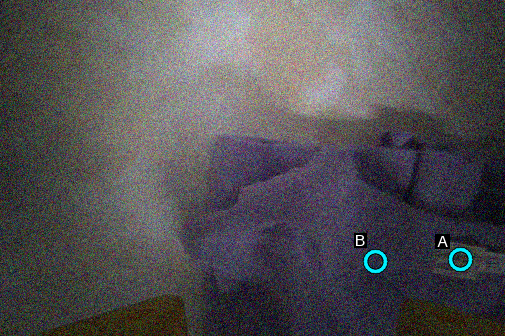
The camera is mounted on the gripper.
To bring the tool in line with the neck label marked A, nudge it right.
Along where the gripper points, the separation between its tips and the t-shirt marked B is 5.3 centimetres.
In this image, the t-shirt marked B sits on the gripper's right.
